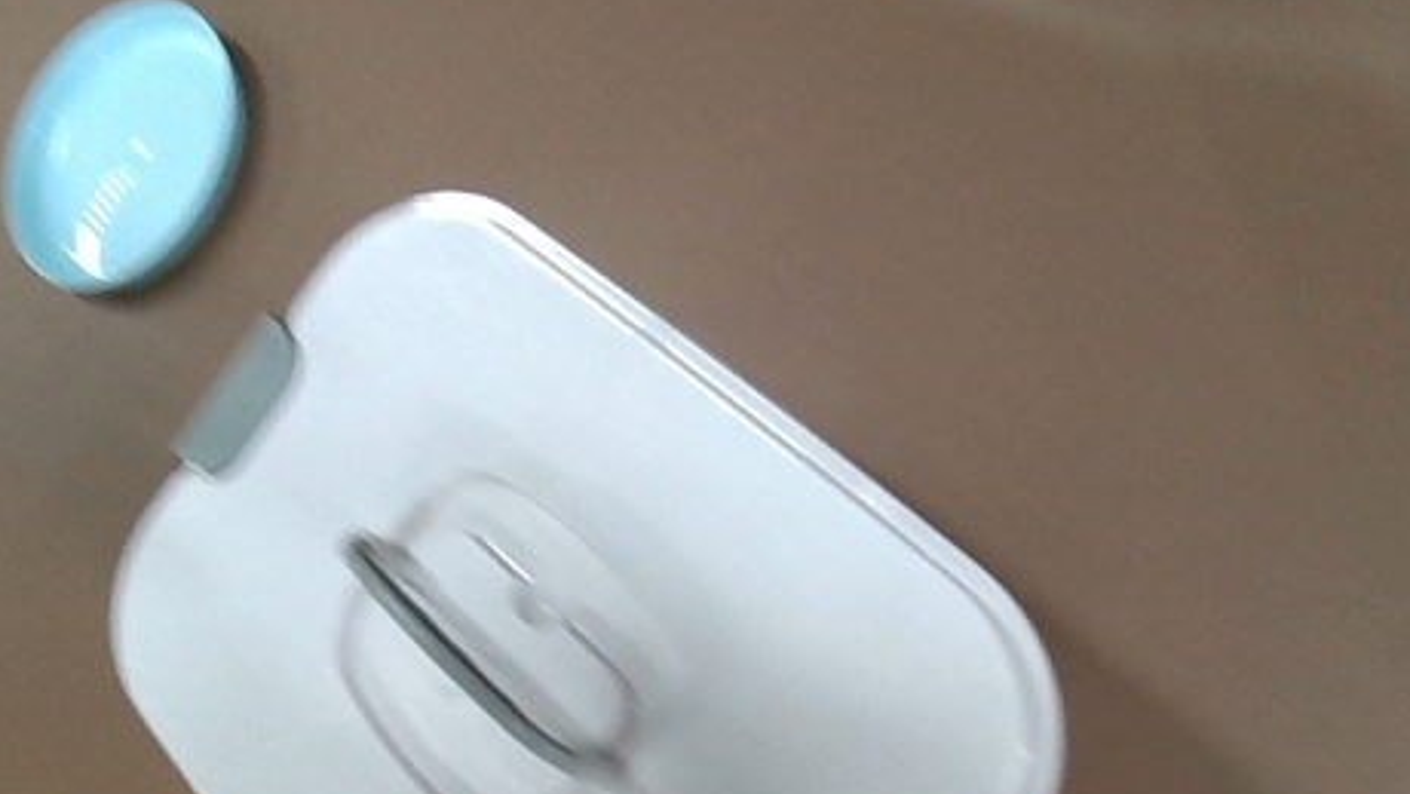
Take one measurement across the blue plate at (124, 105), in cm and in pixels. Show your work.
Real size ≈ 18.4 cm
Edges: (47, 276), (208, 19)
Size in pixels = sqrt((208 - 47)^2 + (276 - 19)^2) = 303 px
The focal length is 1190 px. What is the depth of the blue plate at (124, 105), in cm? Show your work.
Distance from the camera = focal length * real size / size in pixels = 1190 * 18.4 / 303 = 72.3 cm
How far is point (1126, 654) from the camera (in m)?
0.46
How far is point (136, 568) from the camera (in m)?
0.46
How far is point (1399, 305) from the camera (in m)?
0.44
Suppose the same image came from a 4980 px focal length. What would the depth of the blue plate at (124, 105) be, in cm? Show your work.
Distance from the camera = focal length * real size / size in pixels = 4980 * 18.4 / 303 = 302.4 cm
